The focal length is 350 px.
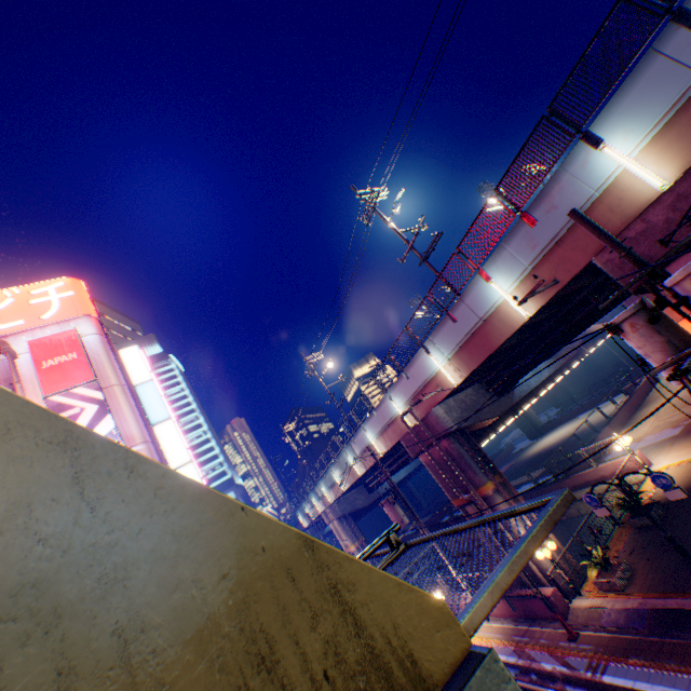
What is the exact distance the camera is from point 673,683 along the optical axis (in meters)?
8.69

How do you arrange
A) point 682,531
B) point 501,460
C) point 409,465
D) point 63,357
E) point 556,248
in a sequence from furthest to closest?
point 501,460, point 409,465, point 63,357, point 682,531, point 556,248

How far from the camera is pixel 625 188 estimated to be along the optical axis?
9.15m

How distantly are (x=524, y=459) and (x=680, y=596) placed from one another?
112ft

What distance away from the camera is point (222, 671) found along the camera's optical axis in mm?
1073

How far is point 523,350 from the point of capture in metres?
16.8

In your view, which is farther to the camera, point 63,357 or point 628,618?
point 63,357

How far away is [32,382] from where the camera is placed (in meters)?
21.3

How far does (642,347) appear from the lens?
6.63 metres

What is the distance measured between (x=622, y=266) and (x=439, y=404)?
33.6ft

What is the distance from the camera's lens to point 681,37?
24.7 ft

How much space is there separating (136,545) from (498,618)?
2095cm

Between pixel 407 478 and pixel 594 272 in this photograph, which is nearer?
pixel 594 272

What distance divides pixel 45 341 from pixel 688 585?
1286 inches

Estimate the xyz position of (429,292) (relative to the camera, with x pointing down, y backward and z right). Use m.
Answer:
(-2.39, -15.48, 3.75)

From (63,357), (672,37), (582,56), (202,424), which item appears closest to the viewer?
(672,37)

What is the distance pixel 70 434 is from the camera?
133cm

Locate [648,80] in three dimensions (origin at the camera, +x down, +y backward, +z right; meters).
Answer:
(-6.24, -8.13, 7.13)

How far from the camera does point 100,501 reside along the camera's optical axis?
4.06 ft

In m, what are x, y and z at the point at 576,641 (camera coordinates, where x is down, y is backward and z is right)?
(10.27, -11.97, 7.99)

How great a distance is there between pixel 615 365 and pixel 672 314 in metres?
30.9

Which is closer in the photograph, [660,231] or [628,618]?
[660,231]

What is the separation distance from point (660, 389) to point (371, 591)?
39.8 m
